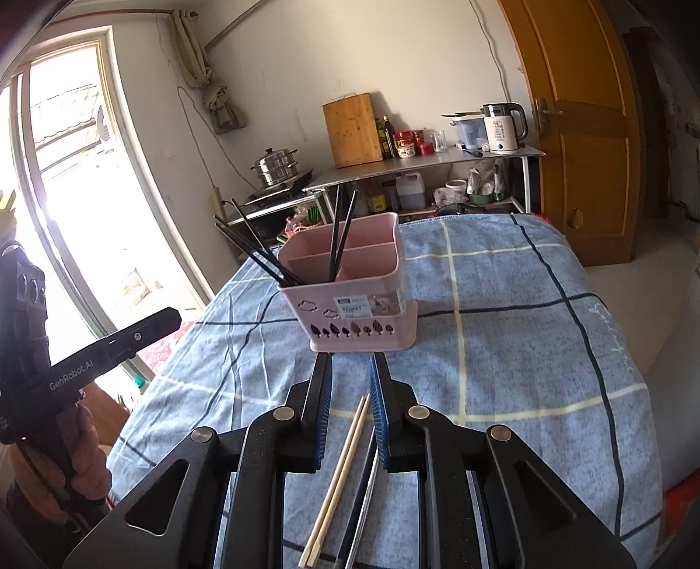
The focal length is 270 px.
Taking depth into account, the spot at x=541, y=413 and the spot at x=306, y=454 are 9.6 inches apart.
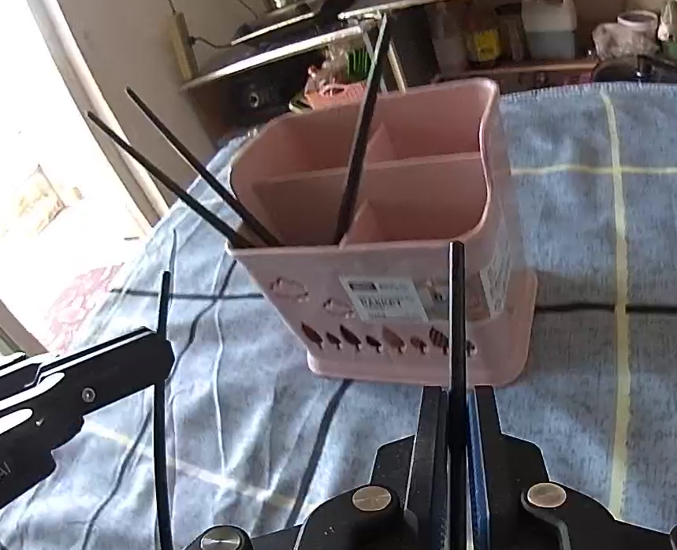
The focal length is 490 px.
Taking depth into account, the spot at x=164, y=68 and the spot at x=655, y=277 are 62.8 inches apart.
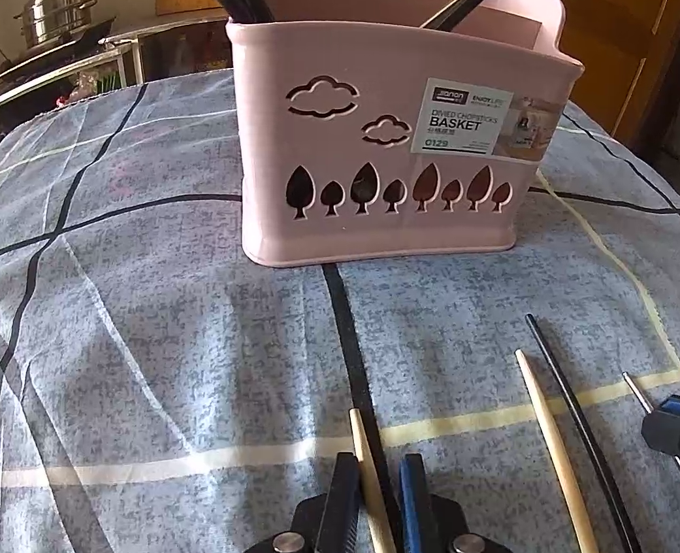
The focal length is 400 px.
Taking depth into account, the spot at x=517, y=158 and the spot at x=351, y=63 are 3.6 inches apart.
